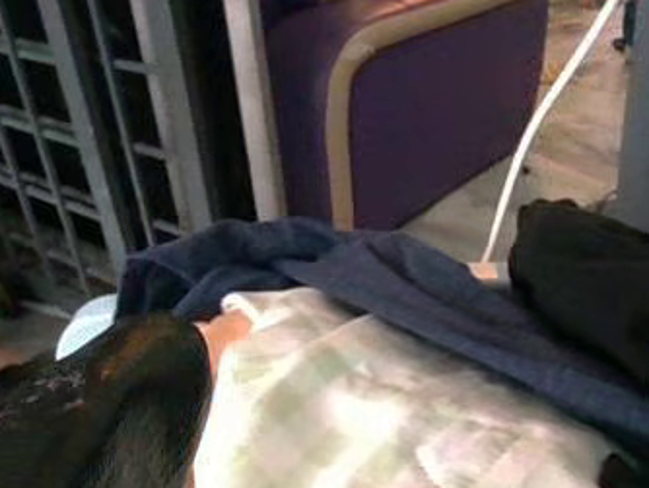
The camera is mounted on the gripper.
Prompt: In terms of depth, which comes first from the camera: the surface at <214, 156> or the surface at <14, 125>?
Response: surface at <214, 156>

Prompt: Determine the distance from the surface at <144, 273> to the surface at <344, 277>. Give it in centimetres. Leave out the unit.
Response: 9.0

Prompt: In this picture, how far from the camera is the surface at <226, 174>, in centimetres? Leave out the unit.
Response: 122.9

Prompt: Q: distance between the surface at <337, 240> and the surface at <239, 185>, in centimetres? Leave out the unit.
Response: 91.9

Prompt: Give the 3D distance separating the surface at <214, 156> and the surface at <14, 125>. Give it in centimetres. Leave out the unit.
Response: 40.3

Prompt: Give me the range from the camera to the surface at <239, 185>. Give it in centimetres. Leave out the unit.
Response: 126.7

Prompt: what depth is the surface at <337, 240> at
Give it in centimetres. Leave out the unit.
Response: 36.2

